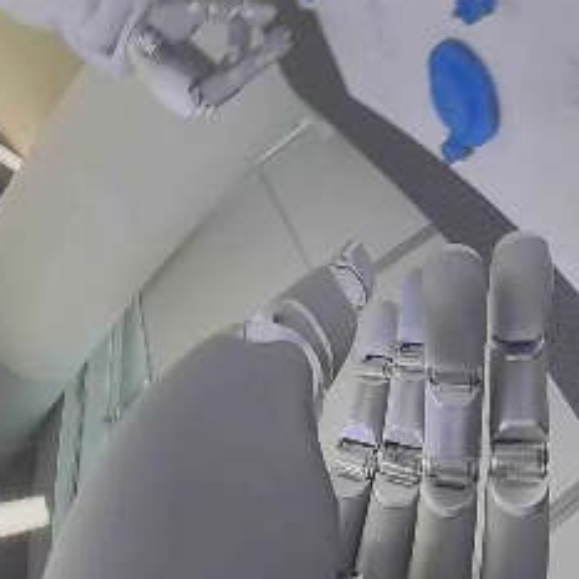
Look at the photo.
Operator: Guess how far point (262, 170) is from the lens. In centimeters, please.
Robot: 189.6 centimeters
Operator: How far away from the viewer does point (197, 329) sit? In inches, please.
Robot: 64.4 inches
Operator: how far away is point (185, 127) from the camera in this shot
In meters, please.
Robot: 1.265 meters
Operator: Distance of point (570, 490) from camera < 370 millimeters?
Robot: No
